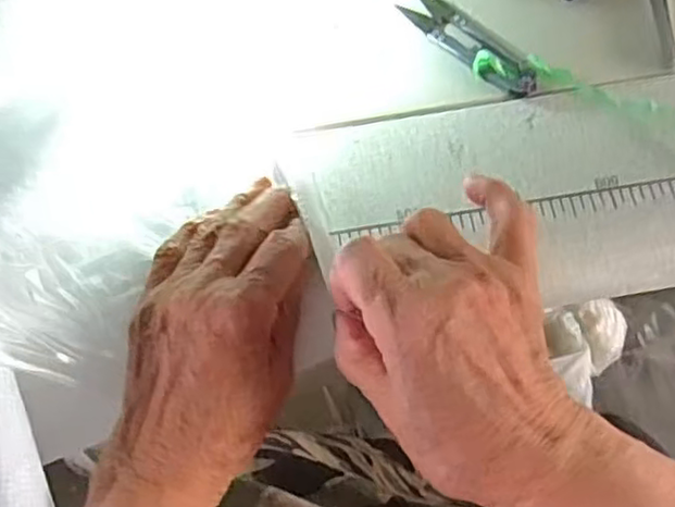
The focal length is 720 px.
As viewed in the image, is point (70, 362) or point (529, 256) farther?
point (70, 362)

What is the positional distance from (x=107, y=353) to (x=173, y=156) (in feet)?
0.35

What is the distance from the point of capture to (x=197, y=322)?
30.2 centimetres

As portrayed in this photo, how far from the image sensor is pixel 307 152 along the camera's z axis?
1.278 feet

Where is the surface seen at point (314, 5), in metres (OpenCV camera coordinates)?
(-0.011, -0.135, 0.439)

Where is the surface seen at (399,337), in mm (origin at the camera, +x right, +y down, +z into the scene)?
(23, 32, 259)

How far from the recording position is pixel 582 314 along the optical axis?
1.669ft

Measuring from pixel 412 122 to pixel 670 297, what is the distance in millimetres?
604

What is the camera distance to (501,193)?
0.31m

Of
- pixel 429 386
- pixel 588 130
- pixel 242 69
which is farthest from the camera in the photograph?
pixel 242 69

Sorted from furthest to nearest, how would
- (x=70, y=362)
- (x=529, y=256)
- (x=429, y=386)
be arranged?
(x=70, y=362) → (x=529, y=256) → (x=429, y=386)

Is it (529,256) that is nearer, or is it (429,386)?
(429,386)

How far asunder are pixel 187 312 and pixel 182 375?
0.03m

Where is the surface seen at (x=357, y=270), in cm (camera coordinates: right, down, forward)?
(0.8, 0.8, 27.9)

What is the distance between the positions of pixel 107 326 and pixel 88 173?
7.5 centimetres

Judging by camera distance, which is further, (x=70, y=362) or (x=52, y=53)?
(x=52, y=53)

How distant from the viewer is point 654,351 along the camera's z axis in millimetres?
821

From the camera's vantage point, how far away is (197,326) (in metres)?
0.30

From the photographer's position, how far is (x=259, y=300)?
0.31 meters

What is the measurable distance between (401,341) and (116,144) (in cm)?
19.4

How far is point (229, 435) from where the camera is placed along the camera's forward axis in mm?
298

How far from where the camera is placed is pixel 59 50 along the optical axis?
396 millimetres

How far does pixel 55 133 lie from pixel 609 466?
0.29 m
